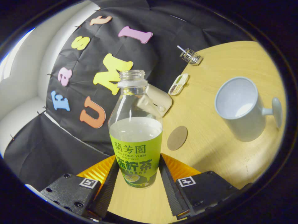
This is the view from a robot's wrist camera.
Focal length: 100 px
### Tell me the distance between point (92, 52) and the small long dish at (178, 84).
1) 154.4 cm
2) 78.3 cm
2

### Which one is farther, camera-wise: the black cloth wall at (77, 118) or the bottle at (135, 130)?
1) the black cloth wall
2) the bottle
1

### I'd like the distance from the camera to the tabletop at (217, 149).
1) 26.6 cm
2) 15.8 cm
2

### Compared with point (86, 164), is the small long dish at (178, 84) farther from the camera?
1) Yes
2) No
2

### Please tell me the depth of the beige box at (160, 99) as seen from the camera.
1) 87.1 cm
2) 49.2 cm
2

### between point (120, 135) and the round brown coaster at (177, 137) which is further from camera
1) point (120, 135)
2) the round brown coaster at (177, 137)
2

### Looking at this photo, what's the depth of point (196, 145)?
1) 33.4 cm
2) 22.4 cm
2

